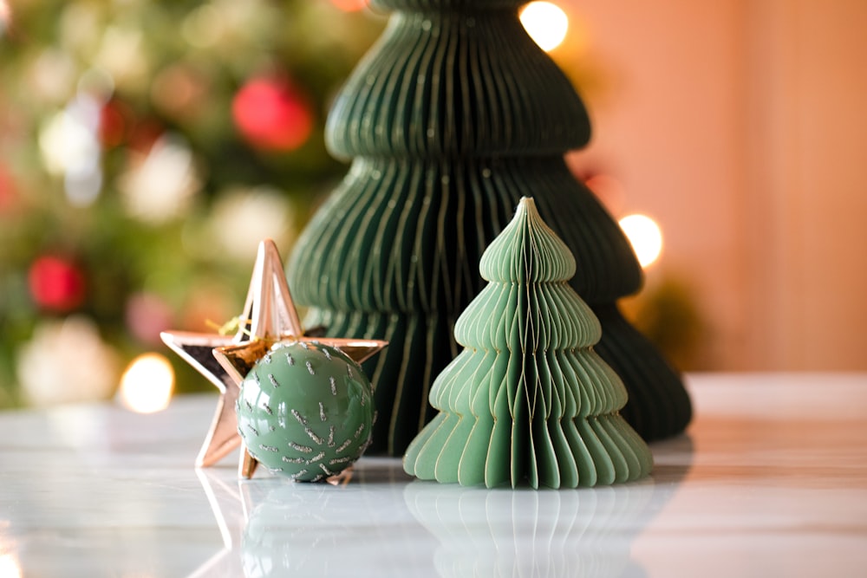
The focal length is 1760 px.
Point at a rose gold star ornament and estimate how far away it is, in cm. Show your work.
Position in the image: (248, 350)
Edges: (196, 464), (288, 284)
Size in pixels = sqrt((288 - 196)^2 + (464 - 284)^2) = 202 px
True size: about 9.2 cm
Depth = focal length * true size / size in pixels = 1760 * 9.2 / 202 = 80.2 cm
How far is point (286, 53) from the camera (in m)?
1.54
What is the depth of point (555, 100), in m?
0.86
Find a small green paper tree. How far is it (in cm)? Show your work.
Position in the image: (529, 379)
Edges: (524, 200), (534, 486)
Size in pixels = sqrt((534 - 524)^2 + (486 - 200)^2) = 286 px
True size: about 12.3 cm
Depth = focal length * true size / size in pixels = 1760 * 12.3 / 286 = 75.7 cm
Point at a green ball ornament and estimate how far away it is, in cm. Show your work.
Position in the image: (306, 411)
Edges: (287, 343), (325, 478)
Size in pixels = sqrt((325 - 287)^2 + (478 - 343)^2) = 140 px
True size: about 6.0 cm
Depth = focal length * true size / size in pixels = 1760 * 6.0 / 140 = 75.4 cm
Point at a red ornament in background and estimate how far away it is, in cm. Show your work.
Position in the image: (272, 114)
Edges: (237, 94), (309, 136)
Size in pixels = sqrt((309 - 237)^2 + (136 - 94)^2) = 83 px
True size: about 7.1 cm
Depth = focal length * true size / size in pixels = 1760 * 7.1 / 83 = 150.6 cm
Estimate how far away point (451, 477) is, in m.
0.76
